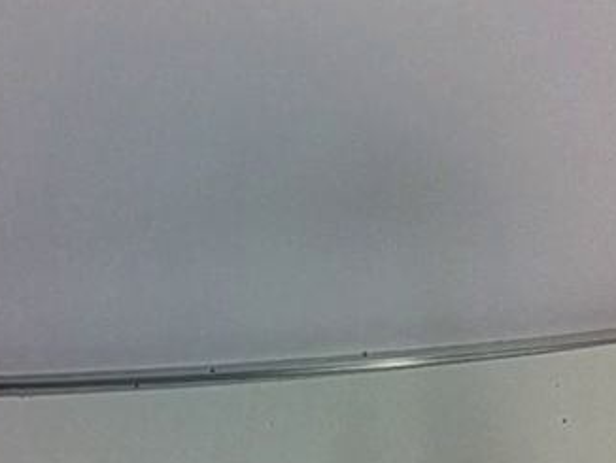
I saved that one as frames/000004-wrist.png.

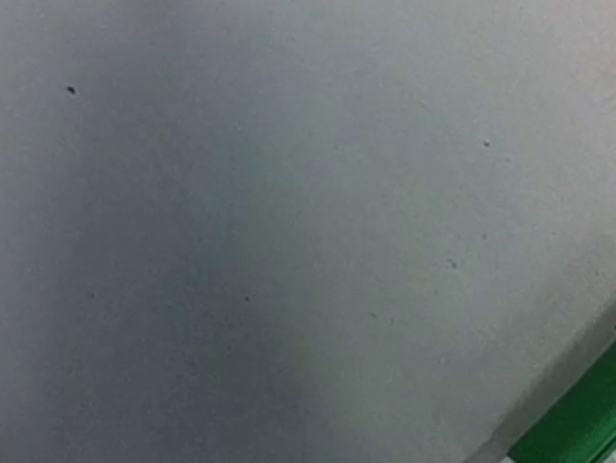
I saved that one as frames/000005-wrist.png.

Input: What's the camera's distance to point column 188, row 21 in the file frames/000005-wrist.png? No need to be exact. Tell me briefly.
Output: Estimated at 123 millimeters.
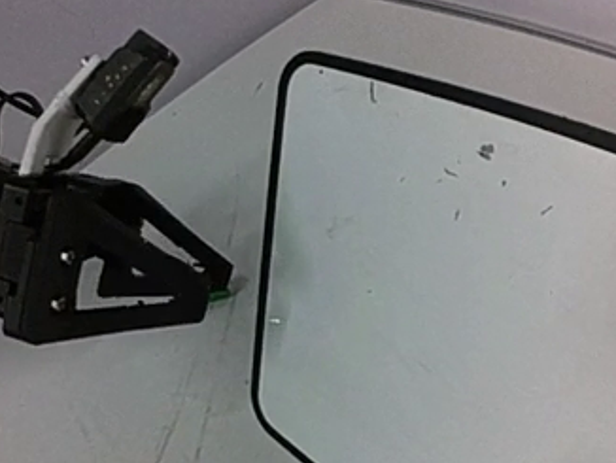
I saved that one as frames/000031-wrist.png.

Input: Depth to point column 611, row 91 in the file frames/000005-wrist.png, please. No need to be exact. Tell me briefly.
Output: That's 113 millimeters.
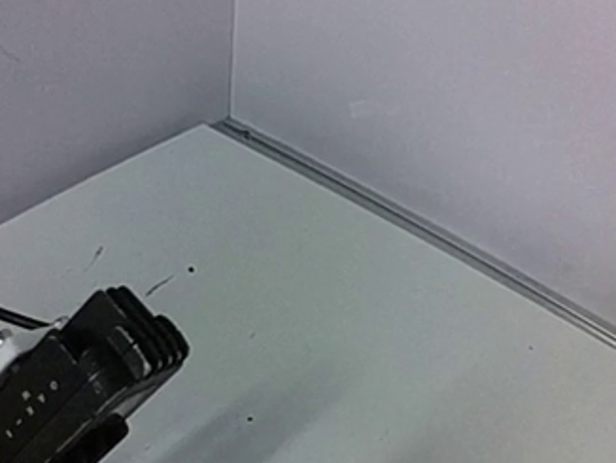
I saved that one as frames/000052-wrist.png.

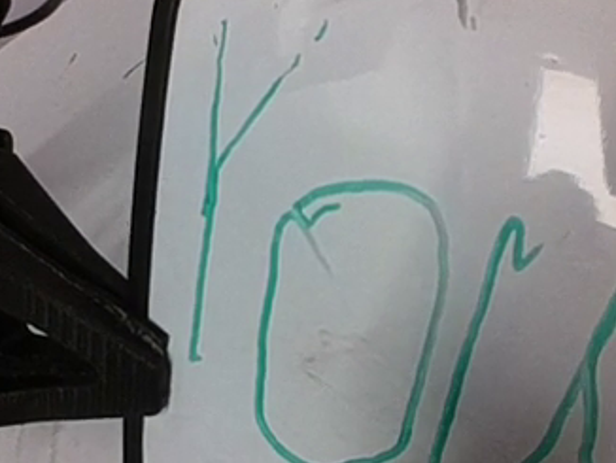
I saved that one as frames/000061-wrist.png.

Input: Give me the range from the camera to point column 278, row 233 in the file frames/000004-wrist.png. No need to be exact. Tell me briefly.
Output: It's roughly 544 millimeters from the lens.
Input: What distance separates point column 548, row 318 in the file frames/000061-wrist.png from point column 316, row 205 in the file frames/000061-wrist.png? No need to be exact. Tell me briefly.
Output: Estimated: 42 millimeters.
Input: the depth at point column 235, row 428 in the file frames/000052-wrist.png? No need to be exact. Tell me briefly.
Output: Estimated at 374 millimeters.
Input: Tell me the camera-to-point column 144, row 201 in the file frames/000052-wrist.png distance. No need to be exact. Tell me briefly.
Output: Estimated at 549 millimeters.
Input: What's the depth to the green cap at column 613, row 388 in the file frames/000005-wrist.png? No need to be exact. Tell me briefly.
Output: Approximately 93 millimeters.
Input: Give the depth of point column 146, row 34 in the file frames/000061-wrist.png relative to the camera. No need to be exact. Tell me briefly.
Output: Depth: 469 millimeters.
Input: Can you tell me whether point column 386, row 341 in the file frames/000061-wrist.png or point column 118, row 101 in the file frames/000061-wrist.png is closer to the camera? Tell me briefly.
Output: It's point column 386, row 341 in the file frames/000061-wrist.png.
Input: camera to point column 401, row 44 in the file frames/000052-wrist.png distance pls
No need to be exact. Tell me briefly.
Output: About 527 millimeters.
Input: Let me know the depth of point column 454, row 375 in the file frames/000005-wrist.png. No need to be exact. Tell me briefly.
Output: That's 104 millimeters.
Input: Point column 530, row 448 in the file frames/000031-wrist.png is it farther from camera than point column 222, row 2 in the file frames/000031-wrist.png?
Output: no
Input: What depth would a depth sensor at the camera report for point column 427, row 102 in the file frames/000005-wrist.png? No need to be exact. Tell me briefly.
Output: About 115 millimeters from the camera.
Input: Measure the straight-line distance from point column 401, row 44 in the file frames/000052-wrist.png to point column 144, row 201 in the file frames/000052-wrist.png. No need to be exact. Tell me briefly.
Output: Just about 255 millimeters.
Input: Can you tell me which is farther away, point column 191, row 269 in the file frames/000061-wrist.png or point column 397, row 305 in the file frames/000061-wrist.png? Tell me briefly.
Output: Point column 191, row 269 in the file frames/000061-wrist.png, it's more distant.
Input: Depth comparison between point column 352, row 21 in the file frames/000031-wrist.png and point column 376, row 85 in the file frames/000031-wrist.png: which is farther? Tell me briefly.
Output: Point column 352, row 21 in the file frames/000031-wrist.png is more distant.
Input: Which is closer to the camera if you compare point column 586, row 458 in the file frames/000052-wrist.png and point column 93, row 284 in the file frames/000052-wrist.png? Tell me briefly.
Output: Point column 586, row 458 in the file frames/000052-wrist.png is nearer.
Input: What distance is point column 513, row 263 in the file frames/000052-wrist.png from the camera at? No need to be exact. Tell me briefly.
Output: Roughly 538 millimeters.
